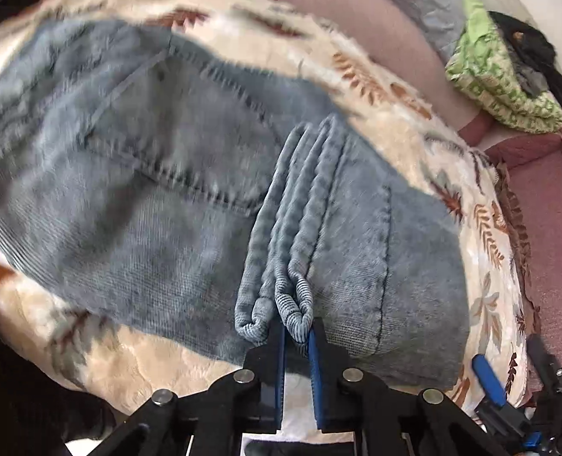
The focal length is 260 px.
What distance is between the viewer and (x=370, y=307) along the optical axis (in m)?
0.142

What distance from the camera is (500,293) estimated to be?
0.333 m

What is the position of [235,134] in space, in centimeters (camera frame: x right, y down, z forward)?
(-2.9, -5.9, 15.7)

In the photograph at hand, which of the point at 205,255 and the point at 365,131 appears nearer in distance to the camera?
the point at 205,255

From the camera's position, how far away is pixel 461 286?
0.201 m

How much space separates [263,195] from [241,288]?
0.059 metres

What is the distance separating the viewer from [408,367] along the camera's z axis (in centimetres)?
14.3

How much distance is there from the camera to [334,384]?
71 millimetres

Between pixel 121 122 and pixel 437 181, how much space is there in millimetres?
397

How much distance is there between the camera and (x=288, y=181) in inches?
6.40

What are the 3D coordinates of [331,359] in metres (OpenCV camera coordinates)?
(0.018, 0.046, 0.083)

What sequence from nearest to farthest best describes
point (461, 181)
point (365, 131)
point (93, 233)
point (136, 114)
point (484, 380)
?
1. point (93, 233)
2. point (136, 114)
3. point (484, 380)
4. point (365, 131)
5. point (461, 181)

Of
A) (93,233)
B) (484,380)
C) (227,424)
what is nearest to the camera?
(227,424)

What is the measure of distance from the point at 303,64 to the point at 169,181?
0.277 m

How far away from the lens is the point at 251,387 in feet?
0.223

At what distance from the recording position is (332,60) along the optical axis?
13.89 inches

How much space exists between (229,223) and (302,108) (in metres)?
0.140

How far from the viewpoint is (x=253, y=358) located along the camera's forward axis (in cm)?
8.6

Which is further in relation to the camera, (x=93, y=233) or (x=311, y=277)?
(x=311, y=277)

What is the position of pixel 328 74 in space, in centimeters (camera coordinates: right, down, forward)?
(6.3, -22.0, 32.1)

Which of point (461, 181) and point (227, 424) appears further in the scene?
point (461, 181)

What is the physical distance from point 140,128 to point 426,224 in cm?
23.5

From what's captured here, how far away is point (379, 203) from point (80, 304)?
0.634 ft
